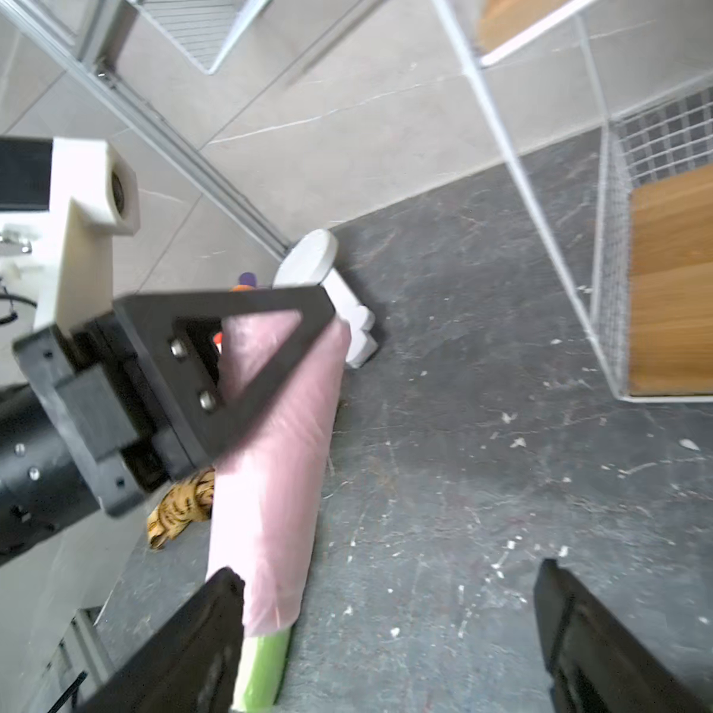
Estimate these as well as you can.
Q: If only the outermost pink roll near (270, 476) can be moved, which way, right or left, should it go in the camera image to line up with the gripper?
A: Right.
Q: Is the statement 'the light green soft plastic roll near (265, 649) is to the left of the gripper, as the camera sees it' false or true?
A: True.
